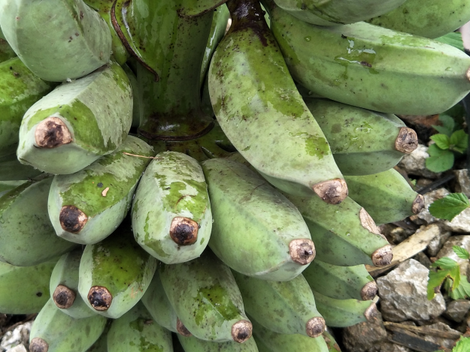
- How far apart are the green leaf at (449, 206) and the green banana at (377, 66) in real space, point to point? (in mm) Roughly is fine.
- 279 mm
